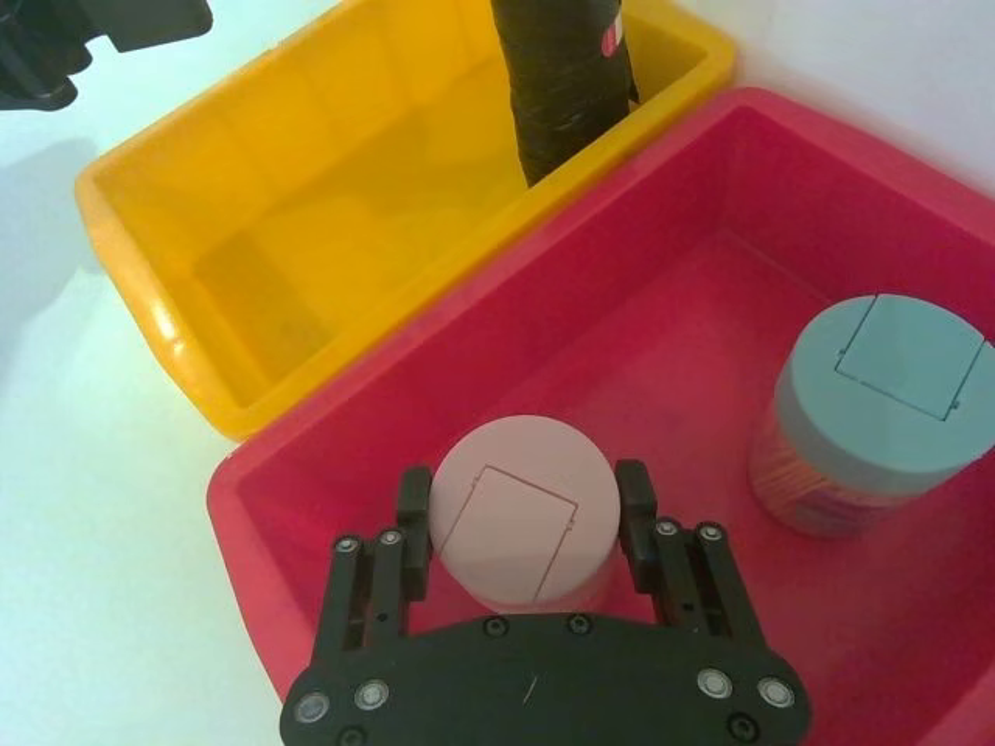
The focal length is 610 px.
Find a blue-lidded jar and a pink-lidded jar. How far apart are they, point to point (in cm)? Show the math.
Blue-lidded jar: at (879, 390), depth ≈ 14.7 cm
Pink-lidded jar: at (513, 544), depth ≈ 15.6 cm
Offset across the image ≈ 9.7 cm
Depth offset = 15.6 − 14.7 = 0.9 cm
Distance = √(offset across the image² + depth offset²) = √(9.7² + 0.9²) = 9.7 cm
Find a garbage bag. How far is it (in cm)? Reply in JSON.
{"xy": [568, 80], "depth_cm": 21.8}
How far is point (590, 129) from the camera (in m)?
0.236
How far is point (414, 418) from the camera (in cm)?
22.5
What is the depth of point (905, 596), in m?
0.195
